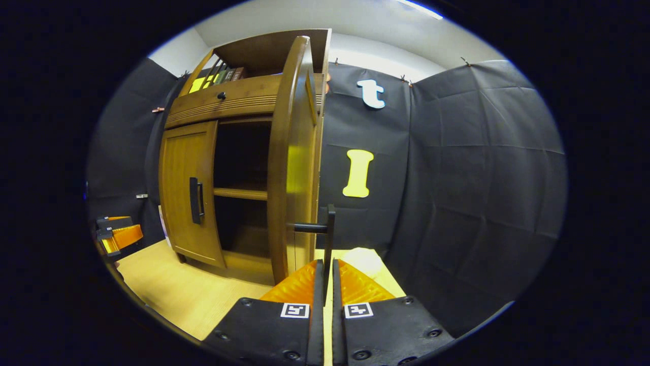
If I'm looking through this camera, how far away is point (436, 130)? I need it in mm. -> about 746 millimeters
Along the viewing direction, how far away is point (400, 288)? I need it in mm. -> about 454 millimeters
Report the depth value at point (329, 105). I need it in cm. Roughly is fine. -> about 93 centimeters
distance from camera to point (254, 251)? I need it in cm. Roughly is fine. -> about 56 centimeters
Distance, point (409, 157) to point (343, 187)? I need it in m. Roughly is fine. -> about 0.52 meters
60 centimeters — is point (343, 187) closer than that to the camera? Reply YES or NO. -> NO
